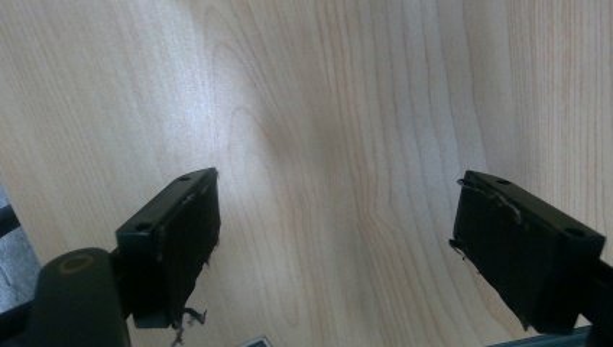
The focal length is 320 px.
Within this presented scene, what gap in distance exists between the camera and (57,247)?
0.164 metres

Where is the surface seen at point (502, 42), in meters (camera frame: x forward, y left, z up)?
(0.145, -0.092, 0.061)

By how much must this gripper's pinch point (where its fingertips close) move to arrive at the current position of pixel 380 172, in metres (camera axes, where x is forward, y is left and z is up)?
(0.047, -0.029, 0.007)

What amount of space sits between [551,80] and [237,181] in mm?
160

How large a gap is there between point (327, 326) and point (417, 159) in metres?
0.107

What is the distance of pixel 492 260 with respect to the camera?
0.273 ft

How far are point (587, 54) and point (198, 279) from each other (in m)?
0.224

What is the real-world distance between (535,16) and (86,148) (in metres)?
0.221

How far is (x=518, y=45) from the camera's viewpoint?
0.146m

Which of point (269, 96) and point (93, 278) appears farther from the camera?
point (269, 96)

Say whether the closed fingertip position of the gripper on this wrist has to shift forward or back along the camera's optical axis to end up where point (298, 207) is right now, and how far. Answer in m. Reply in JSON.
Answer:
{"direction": "forward", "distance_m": 0.050}

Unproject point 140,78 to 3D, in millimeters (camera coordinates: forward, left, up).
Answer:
(145, 76, 44)

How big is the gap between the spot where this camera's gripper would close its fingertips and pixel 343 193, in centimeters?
5.0

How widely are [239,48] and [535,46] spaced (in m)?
0.138

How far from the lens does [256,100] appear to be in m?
0.149

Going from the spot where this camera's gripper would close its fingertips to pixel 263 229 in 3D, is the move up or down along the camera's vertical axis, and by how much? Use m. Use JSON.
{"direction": "down", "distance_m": 0.023}

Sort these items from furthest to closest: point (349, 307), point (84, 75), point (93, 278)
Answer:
point (349, 307) > point (84, 75) > point (93, 278)

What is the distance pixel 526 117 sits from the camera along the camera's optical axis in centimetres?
15.4

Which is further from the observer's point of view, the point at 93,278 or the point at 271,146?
the point at 271,146

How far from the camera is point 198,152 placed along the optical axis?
0.505 feet

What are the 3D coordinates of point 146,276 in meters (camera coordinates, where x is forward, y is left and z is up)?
(0.066, 0.033, -0.022)

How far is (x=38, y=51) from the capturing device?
141 mm

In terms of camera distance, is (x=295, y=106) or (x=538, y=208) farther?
(x=295, y=106)

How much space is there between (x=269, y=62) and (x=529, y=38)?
4.79 inches

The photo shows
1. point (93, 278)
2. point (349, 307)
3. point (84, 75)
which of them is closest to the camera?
point (93, 278)

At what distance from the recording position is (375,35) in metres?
0.143

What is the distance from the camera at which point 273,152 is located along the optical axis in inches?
6.11
